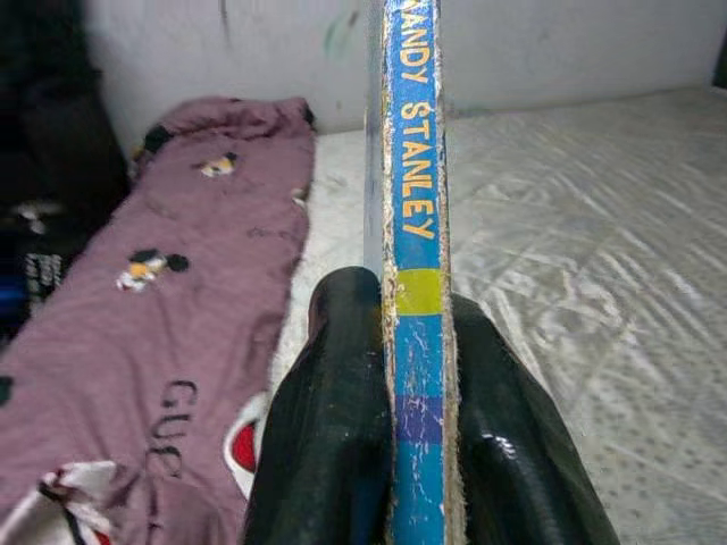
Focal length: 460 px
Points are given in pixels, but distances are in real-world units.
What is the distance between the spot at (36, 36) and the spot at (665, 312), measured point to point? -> 122.0cm
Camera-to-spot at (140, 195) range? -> 105.5cm
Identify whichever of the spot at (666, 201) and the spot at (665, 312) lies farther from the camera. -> The spot at (666, 201)
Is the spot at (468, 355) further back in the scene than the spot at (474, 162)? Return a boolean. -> False
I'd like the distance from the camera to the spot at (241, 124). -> 128.9cm
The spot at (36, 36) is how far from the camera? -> 92.5cm
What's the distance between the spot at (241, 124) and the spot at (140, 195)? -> 37.4cm
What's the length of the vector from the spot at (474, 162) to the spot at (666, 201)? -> 40.4cm
